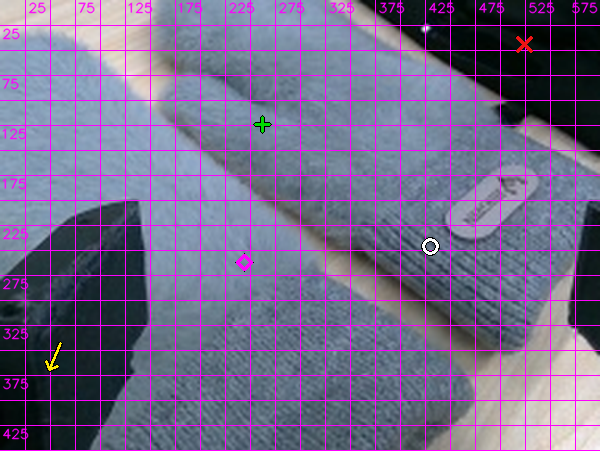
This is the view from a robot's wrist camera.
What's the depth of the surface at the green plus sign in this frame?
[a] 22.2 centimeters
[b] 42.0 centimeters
[a] 22.2 centimeters
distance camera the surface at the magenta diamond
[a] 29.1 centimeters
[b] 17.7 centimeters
[b] 17.7 centimeters
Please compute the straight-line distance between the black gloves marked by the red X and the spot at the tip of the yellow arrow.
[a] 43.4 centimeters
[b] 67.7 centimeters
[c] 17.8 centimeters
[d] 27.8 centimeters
[d] 27.8 centimeters
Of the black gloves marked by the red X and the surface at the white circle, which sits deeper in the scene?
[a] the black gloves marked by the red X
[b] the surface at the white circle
[a] the black gloves marked by the red X
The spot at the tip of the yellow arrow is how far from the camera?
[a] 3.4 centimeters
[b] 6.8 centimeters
[b] 6.8 centimeters
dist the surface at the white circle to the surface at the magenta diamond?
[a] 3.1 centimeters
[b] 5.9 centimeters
[b] 5.9 centimeters
